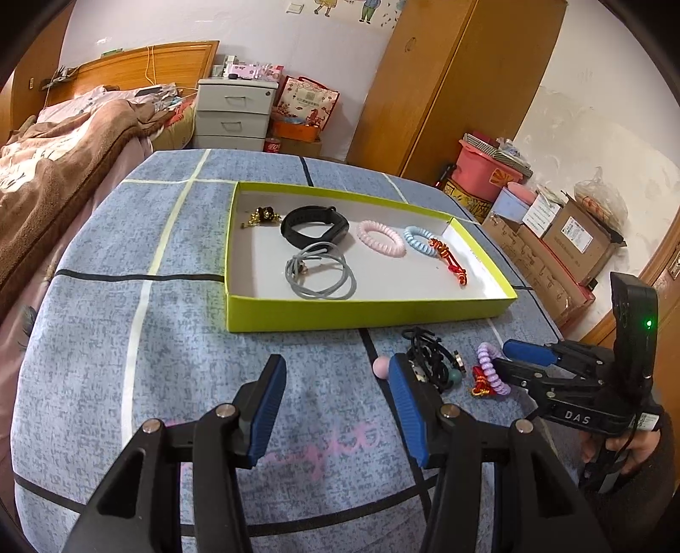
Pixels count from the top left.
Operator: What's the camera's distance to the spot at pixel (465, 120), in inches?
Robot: approx. 35 inches
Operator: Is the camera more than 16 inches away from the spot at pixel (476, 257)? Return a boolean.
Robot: false
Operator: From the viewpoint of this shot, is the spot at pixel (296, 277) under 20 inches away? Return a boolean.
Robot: true
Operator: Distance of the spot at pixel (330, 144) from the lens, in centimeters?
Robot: approx. 166 centimeters
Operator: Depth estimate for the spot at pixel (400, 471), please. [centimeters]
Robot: approx. 12 centimeters
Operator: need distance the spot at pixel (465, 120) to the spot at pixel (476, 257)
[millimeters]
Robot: approx. 1031 millimeters
